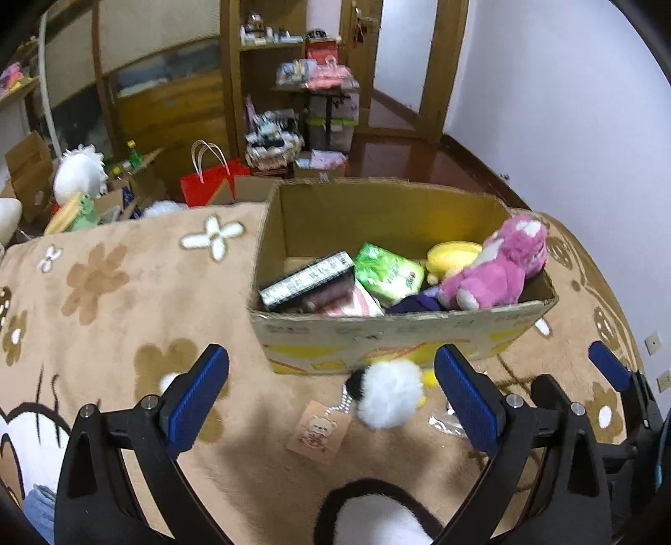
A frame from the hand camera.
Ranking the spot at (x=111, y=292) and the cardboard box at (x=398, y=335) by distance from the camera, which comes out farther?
spot at (x=111, y=292)

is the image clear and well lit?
Yes, it's bright enough and mostly sharp.

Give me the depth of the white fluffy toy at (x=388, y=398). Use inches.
6.9

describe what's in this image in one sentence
Two black grippers with blue pads reach over a tan patterned blanket toward an open cardboard box holding a pink plush toy and some packages, with a white fluffy keychain in front and a cluttered room behind.

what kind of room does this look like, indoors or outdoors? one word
Indoors

